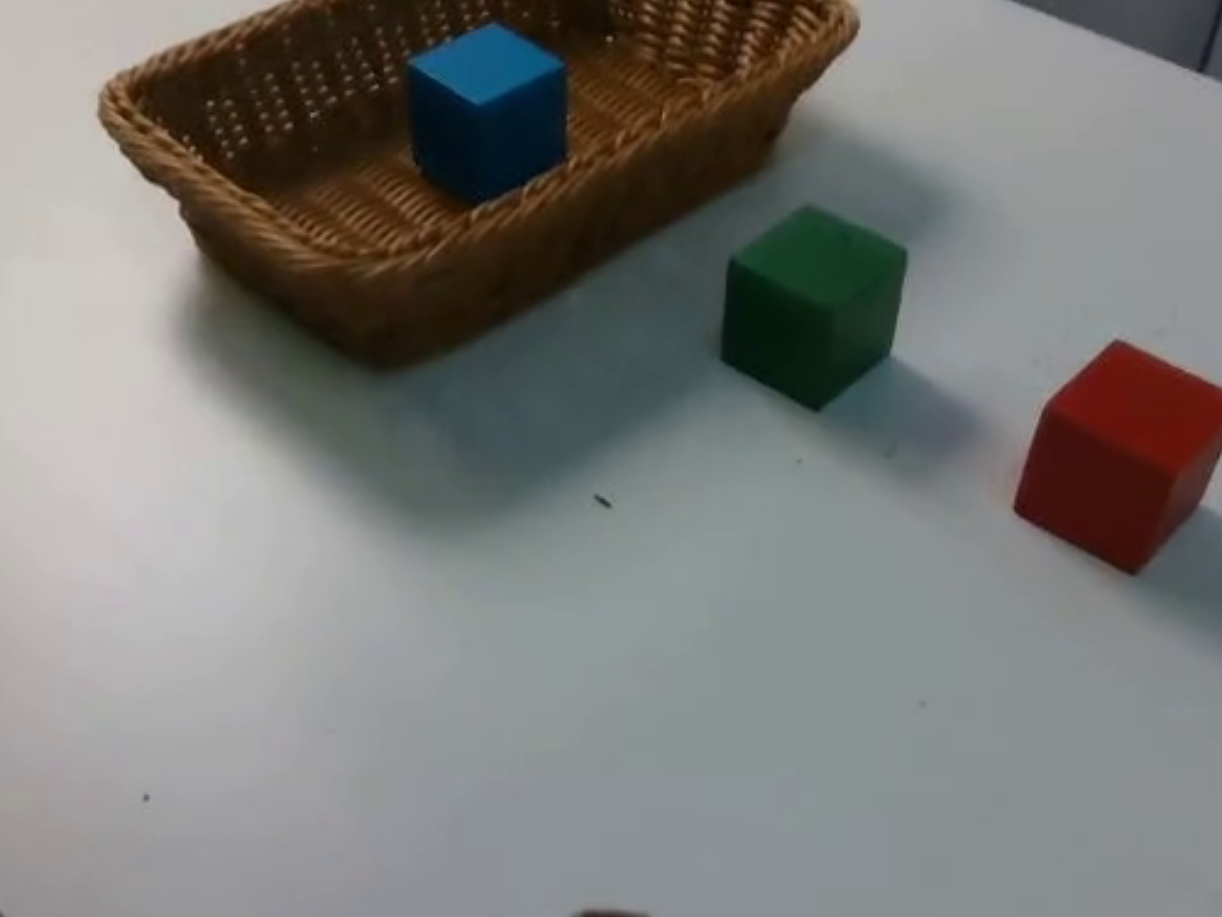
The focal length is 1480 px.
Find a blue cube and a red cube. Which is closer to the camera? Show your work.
Blue cube: at (485, 94), depth ~ 62.1 cm
Red cube: at (1132, 436), depth ~ 49.8 cm
Depths: 49.8 < 62.1
Answer: red cube
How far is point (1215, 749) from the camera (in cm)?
47.5
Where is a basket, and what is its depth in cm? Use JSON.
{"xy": [267, 123], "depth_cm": 67.4}
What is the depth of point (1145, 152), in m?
0.70
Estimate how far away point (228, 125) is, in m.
0.66
